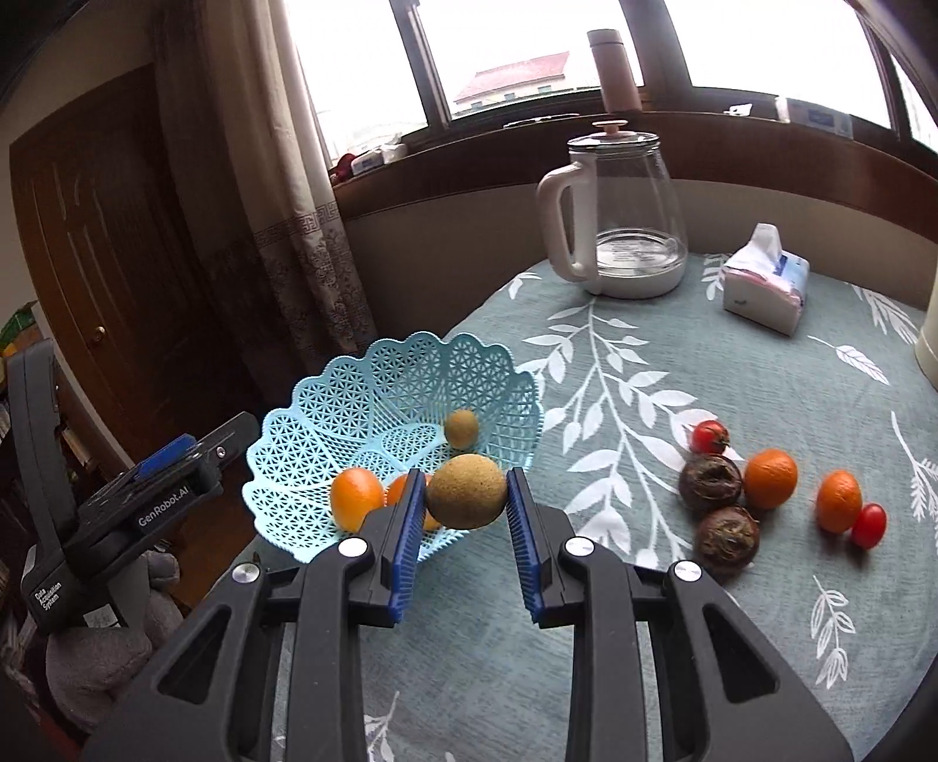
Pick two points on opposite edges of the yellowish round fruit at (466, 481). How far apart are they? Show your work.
Physical size ≈ 2.5 cm
Edges: (466, 454), (466, 529)
Size in the image = 529 - 454 = 75 px
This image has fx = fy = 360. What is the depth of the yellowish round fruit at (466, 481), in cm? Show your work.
Distance = focal length · physical size / size in the image = 360 · 2.5 / 75 = 12.0 cm
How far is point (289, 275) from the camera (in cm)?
94.5
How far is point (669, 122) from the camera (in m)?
0.38
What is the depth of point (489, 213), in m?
0.67
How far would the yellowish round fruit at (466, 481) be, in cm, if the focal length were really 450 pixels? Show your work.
Distance = focal length · physical size / size in the image = 450 · 2.5 / 75 = 15.0 cm
